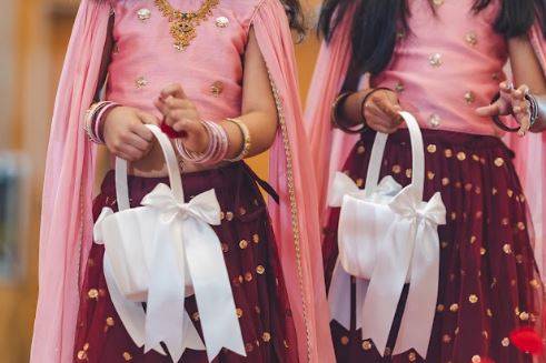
> How far is pixel column 259, row 137 from where the picture was taken? Measure in metres.
roughly 2.00 metres
> Estimate how far from the lens the white satin bow at column 397, row 265 is. Measure in metres.
roughly 2.12 metres
> Are the camera and the stacked bangle at column 211, row 149 separated by more than 4 metres? (yes/no)
no
